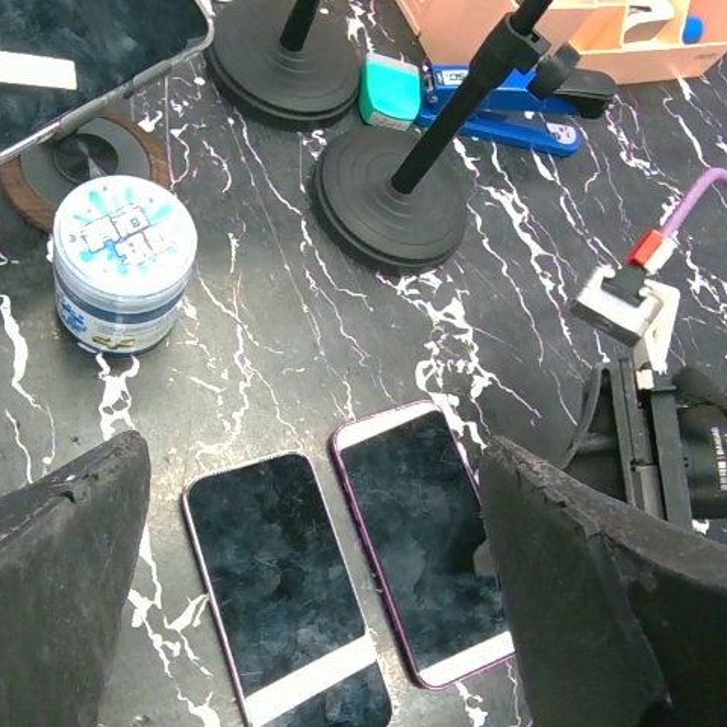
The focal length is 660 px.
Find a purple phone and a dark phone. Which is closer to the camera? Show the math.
Purple phone: at (399, 455), depth ≈ 37.4 cm
Dark phone: at (283, 599), depth ≈ 32.4 cm
Depths: 32.4 < 37.4
Closer to the camera: dark phone
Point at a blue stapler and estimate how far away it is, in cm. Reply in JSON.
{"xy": [502, 124], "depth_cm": 51.1}
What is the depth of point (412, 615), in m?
0.343
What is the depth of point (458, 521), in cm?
37.2
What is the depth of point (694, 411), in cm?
30.7
